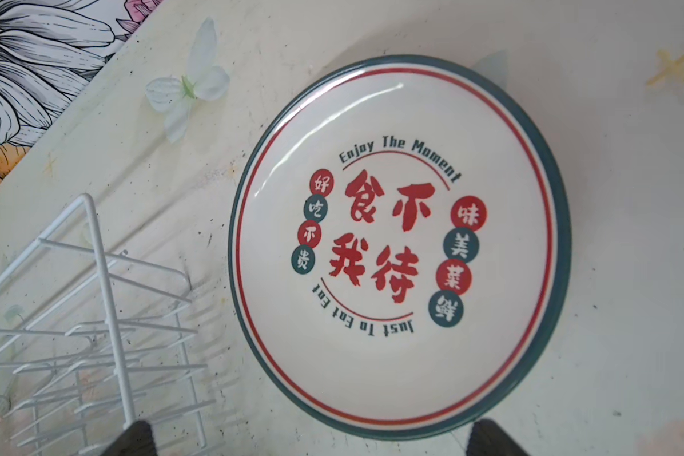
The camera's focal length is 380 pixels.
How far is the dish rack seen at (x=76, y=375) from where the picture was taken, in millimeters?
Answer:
406mm, roughly.
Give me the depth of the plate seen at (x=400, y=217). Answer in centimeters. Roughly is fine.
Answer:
It's 23cm away.
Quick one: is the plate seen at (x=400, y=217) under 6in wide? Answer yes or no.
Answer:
No.
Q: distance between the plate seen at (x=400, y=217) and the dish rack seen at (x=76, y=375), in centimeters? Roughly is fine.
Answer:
roughly 38cm
